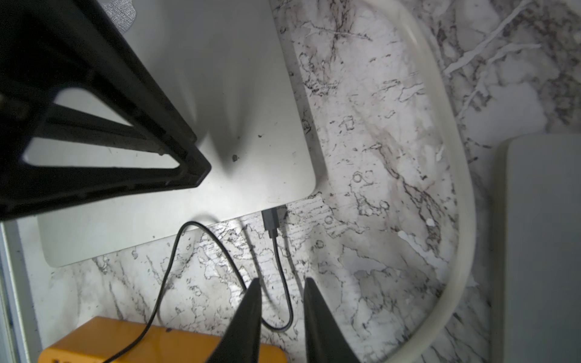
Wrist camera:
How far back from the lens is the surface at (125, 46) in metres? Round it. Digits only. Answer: 0.07
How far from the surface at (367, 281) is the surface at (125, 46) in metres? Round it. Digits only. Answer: 0.16
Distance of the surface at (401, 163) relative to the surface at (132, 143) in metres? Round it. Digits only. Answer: 0.15
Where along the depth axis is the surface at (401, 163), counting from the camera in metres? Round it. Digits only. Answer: 0.12
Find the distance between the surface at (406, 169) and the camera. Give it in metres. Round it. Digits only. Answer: 0.12
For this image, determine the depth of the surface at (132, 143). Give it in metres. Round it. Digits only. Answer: 0.10
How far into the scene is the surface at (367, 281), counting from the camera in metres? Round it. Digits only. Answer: 0.13
